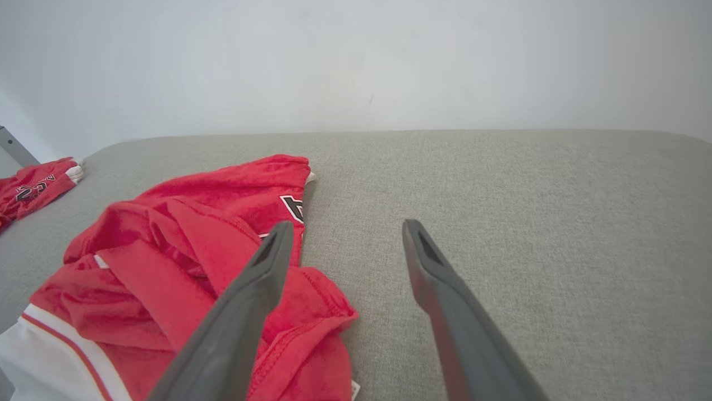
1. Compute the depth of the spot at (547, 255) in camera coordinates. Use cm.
21.4 cm.
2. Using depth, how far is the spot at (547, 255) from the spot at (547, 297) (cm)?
I'd say 4.0 cm.
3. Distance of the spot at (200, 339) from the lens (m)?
I'd say 0.061 m.
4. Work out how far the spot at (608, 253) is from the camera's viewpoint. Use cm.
About 20.8 cm.
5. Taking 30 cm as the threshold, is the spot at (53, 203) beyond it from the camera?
Yes
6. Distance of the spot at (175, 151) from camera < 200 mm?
No
